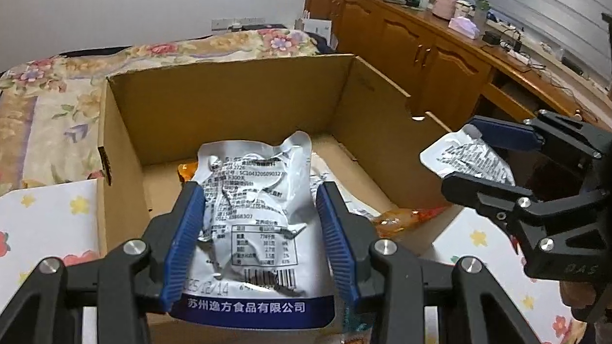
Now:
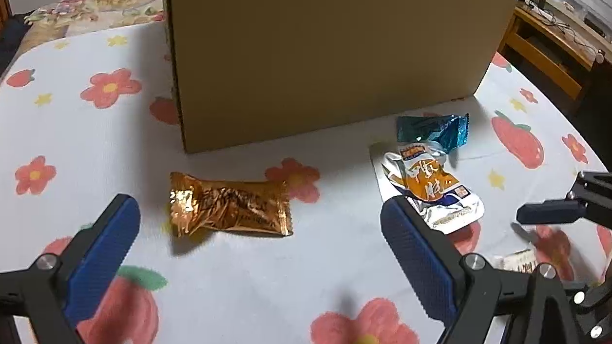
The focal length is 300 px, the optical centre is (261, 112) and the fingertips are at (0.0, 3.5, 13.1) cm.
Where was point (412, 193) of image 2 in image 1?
out of view
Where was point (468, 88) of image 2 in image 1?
[426, 242]
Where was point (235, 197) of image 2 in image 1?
out of view
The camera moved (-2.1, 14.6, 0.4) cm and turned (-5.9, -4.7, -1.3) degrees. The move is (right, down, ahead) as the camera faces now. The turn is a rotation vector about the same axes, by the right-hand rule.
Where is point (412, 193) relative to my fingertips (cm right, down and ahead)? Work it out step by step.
Same point in image 1: out of view, so can't triangulate
Depth by eye: about 16.4 cm
Right of the camera: about 9.3 cm
Down from the camera: about 5.0 cm
Offset = (right, down, depth) - fingertips = (9.3, 5.0, 16.4) - (0.0, 3.5, 13.1) = (9.3, 1.5, 3.3) cm
Is that point where the fingertips would close? no
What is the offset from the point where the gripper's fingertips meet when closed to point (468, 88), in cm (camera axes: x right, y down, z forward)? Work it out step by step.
Same point in image 1: (426, 242)
Lens distortion: too large to triangulate
Depth by eye: about 25.4 cm
Right of the camera: about 21.2 cm
Down from the camera: about -2.5 cm
Offset = (right, down, depth) - fingertips = (21.2, -2.5, 25.4) - (0.0, 3.5, 13.1) = (21.2, -6.0, 12.3) cm
Is that point where the fingertips would close? no
